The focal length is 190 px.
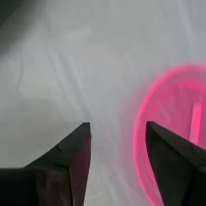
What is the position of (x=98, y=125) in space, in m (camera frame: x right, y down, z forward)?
(-0.005, 0.020, 0.168)

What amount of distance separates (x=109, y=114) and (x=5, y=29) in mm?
113

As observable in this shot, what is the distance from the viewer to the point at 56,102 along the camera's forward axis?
156 millimetres

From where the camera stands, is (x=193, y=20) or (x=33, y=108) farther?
(x=193, y=20)

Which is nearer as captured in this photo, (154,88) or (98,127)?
(98,127)

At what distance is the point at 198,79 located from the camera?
21.9 centimetres

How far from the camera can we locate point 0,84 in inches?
5.53

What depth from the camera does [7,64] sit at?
14.4cm

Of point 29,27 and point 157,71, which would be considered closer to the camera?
point 29,27

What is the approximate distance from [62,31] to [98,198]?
15.0 cm

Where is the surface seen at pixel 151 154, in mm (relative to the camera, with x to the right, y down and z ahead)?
(25, 26, 94)

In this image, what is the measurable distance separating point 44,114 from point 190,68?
17.1 centimetres

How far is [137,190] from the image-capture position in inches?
6.93

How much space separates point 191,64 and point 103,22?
116 millimetres

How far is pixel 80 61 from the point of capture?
16.8 centimetres

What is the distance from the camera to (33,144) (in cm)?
14.5

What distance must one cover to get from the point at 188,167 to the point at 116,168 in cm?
11.6

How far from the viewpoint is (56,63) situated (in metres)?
0.159

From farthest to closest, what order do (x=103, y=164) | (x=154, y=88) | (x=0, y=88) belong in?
1. (x=154, y=88)
2. (x=103, y=164)
3. (x=0, y=88)

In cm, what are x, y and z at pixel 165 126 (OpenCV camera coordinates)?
(6.5, 2.5, 19.4)

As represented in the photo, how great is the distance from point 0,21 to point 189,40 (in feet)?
0.656

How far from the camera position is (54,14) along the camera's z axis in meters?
0.162

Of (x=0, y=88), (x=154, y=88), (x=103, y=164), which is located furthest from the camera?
(x=154, y=88)
